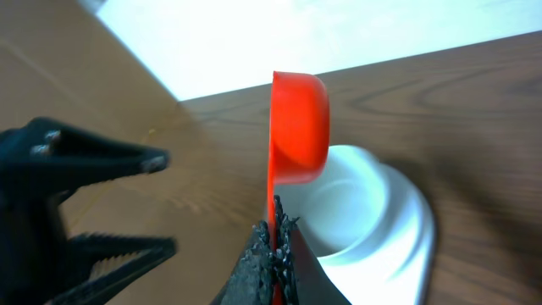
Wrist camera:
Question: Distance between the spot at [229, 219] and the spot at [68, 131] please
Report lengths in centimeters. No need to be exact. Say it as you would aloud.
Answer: thirty centimetres

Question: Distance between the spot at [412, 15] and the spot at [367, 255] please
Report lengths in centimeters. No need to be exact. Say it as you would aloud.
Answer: thirty-five centimetres

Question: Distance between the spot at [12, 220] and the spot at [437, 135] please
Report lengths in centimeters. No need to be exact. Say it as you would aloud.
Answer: thirty-eight centimetres

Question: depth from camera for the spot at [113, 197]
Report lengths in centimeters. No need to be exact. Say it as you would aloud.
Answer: seventy-three centimetres

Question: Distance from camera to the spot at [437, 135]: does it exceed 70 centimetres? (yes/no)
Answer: no

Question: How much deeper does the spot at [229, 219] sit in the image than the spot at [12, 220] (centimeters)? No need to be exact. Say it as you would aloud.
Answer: thirty centimetres

